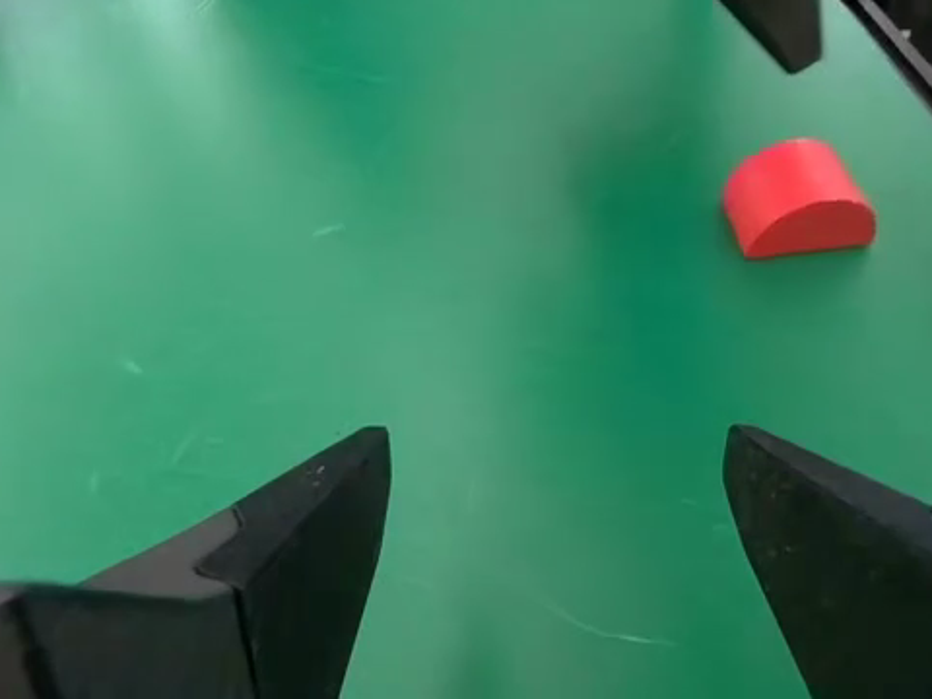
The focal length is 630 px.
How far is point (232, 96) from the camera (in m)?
0.29
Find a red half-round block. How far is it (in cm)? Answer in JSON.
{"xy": [798, 199], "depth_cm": 17.9}
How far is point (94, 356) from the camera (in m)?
0.20
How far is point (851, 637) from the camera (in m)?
0.07
